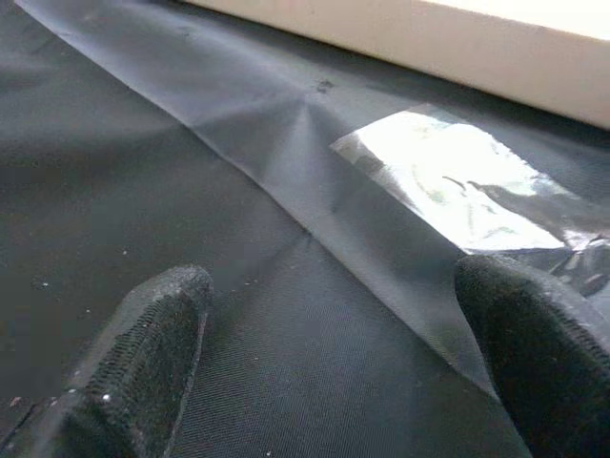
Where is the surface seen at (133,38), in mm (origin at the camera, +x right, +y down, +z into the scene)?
(-102, -109, 219)

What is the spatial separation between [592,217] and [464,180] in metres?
0.043

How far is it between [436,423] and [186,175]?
12.0 cm

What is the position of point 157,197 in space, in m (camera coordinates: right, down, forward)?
(-0.057, -0.011, 0.143)

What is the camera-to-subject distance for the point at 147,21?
23.3cm

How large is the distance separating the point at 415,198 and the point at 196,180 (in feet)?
0.273

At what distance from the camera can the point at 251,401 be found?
0.096 metres

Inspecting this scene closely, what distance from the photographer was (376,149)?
15.6 cm

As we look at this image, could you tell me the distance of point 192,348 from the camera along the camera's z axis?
8.5 cm

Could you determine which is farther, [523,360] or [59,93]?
[59,93]

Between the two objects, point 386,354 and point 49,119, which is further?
point 49,119

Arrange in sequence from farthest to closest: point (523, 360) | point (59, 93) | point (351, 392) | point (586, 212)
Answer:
point (59, 93)
point (586, 212)
point (351, 392)
point (523, 360)

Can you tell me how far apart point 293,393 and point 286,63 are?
165 mm

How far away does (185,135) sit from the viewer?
167 millimetres

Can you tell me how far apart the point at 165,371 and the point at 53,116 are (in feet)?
0.505

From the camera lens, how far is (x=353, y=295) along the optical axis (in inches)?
4.66

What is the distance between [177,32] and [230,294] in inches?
6.71

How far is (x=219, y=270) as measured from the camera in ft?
0.397

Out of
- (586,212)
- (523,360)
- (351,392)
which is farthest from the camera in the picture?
(586,212)

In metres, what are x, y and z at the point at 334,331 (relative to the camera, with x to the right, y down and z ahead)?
(0.006, 0.030, 0.113)

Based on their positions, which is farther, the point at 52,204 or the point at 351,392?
the point at 52,204

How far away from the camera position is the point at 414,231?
0.128 meters

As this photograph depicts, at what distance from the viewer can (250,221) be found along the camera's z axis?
0.137 metres
